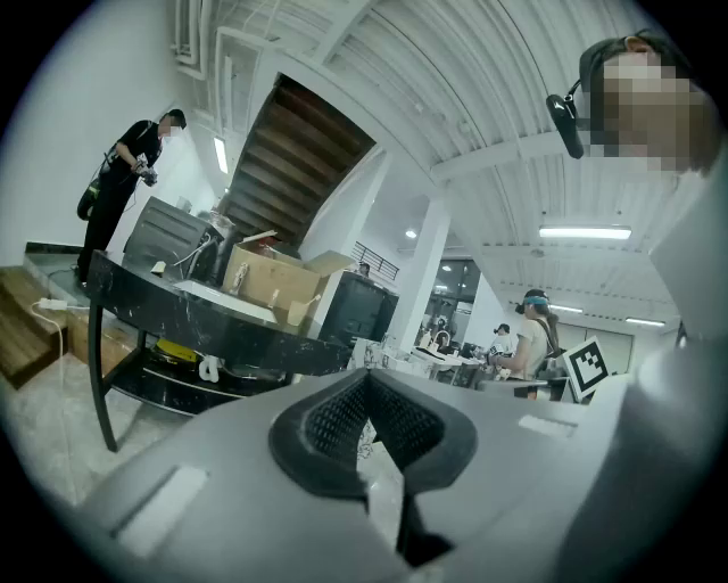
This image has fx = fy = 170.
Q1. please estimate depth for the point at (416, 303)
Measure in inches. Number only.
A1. 65.5

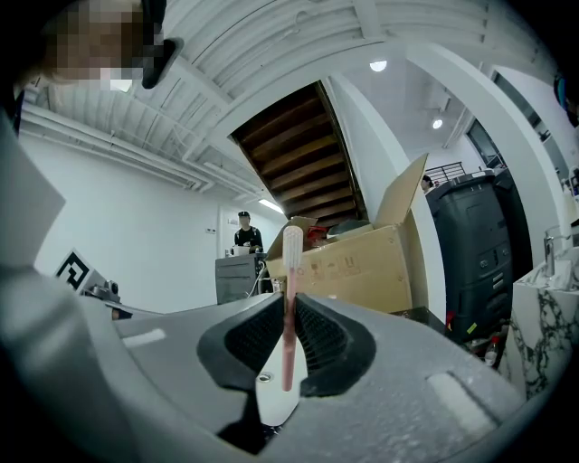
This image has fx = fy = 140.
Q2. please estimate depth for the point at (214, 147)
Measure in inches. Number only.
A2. 60.3

